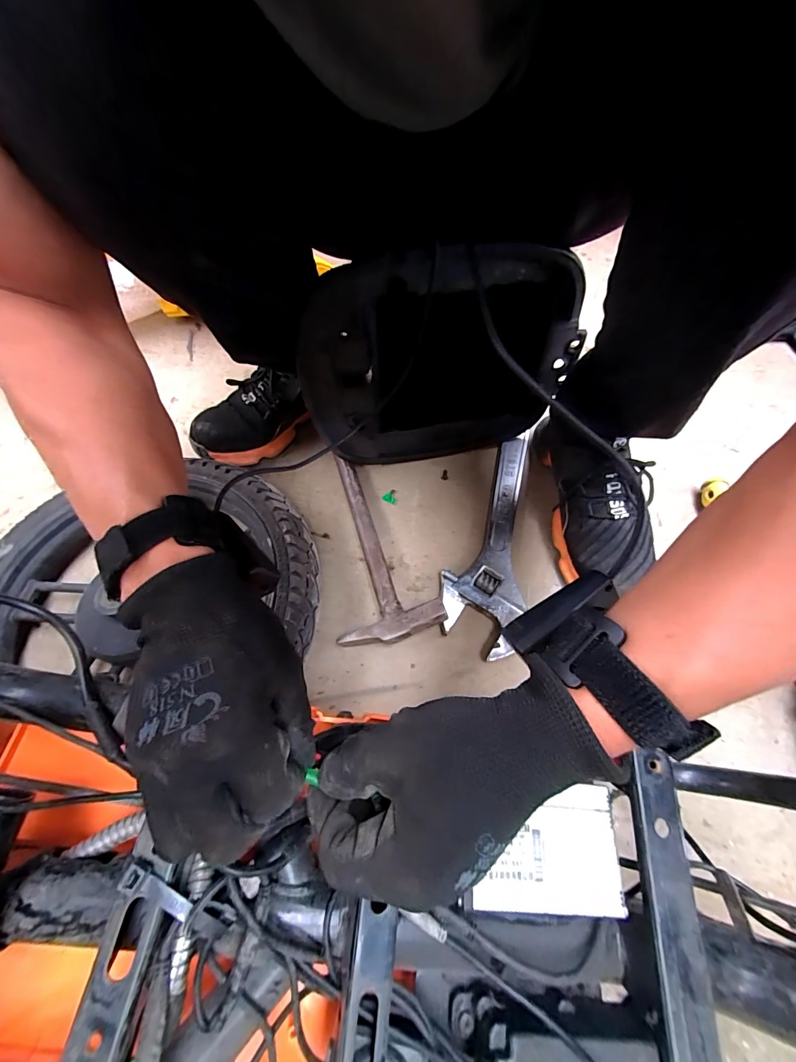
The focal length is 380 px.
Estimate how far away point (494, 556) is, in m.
0.466
